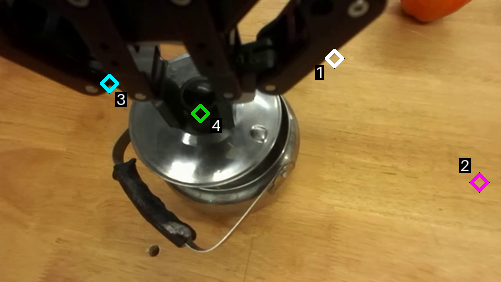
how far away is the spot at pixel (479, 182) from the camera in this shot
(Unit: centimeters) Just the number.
24.6

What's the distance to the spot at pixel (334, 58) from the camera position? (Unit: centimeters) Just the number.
30.5

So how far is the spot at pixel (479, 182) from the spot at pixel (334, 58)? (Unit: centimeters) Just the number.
17.4

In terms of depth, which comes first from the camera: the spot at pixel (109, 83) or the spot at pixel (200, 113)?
spot at pixel (109, 83)

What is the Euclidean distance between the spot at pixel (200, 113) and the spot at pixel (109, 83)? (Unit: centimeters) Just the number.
5.0

